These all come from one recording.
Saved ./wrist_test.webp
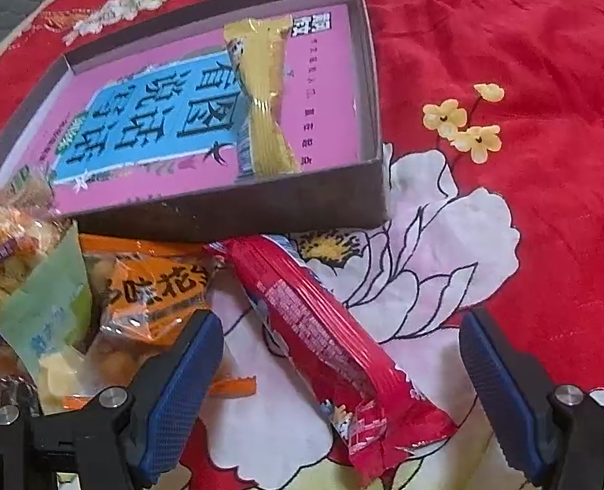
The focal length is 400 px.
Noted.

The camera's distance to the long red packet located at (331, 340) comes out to 11.7 centimetres.
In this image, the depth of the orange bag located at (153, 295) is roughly 13.8 centimetres.
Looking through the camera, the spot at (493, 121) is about 18.0 centimetres away.
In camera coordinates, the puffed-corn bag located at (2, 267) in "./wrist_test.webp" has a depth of 14.8 centimetres.
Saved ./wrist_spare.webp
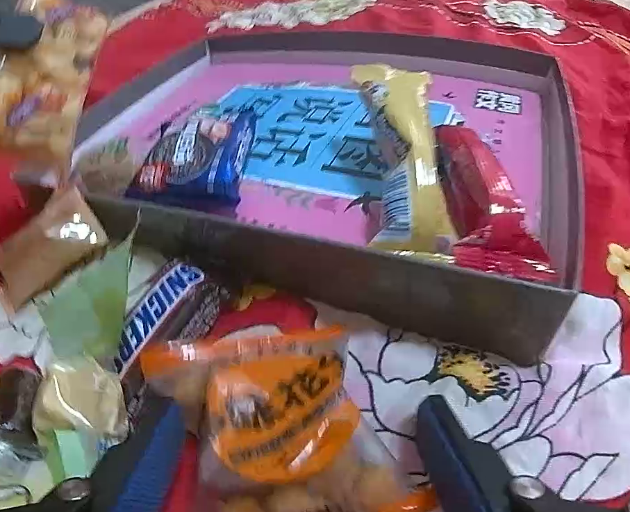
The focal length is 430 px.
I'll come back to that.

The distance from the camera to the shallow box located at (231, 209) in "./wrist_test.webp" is 16.4 centimetres.
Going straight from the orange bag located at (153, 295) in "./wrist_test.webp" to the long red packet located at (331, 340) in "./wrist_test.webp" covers 6.7 centimetres.
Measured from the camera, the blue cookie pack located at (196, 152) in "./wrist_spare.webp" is 20.0 centimetres away.
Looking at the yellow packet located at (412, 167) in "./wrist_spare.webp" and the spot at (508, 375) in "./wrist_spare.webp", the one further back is the yellow packet located at (412, 167) in "./wrist_spare.webp".
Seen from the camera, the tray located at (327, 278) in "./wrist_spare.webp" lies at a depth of 14.7 centimetres.
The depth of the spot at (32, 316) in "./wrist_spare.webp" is 17.7 centimetres.
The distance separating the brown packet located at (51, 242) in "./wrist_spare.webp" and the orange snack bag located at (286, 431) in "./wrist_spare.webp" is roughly 14.3 centimetres.
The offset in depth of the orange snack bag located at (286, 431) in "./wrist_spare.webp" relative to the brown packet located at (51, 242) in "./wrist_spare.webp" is -6.5 centimetres.
